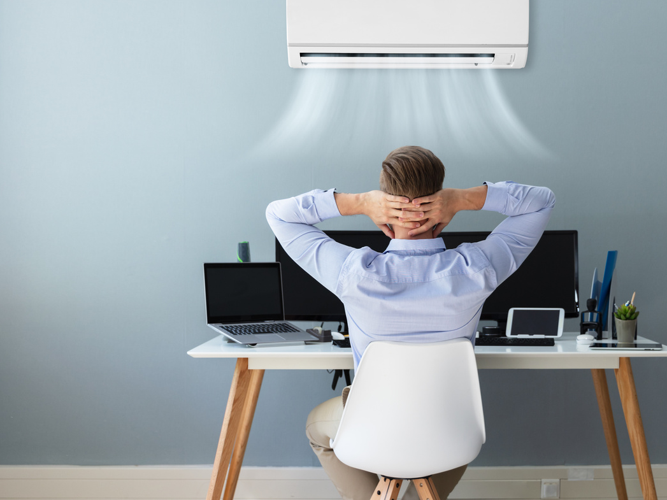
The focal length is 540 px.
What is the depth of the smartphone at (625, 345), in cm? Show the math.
Edge pixels: (589, 345), (662, 345)
True span across the view ≈ 24.2 cm
Span in pixels = 662 - 589 = 73 px
Depth = focal length · true span / span in pixels = 540 · 24.2 / 73 = 179.0 cm
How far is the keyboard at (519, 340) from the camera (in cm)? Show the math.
Edge pixels: (475, 340), (554, 340)
True span across the view ≈ 27.6 cm
Span in pixels = 554 - 475 = 79 px
Depth = focal length · true span / span in pixels = 540 · 27.6 / 79 = 188.7 cm
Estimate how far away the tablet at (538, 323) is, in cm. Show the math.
Edge pixels: (507, 323), (563, 323)
True span across the view ≈ 21.0 cm
Span in pixels = 563 - 507 = 56 px
Depth = focal length · true span / span in pixels = 540 · 21.0 / 56 = 202.5 cm
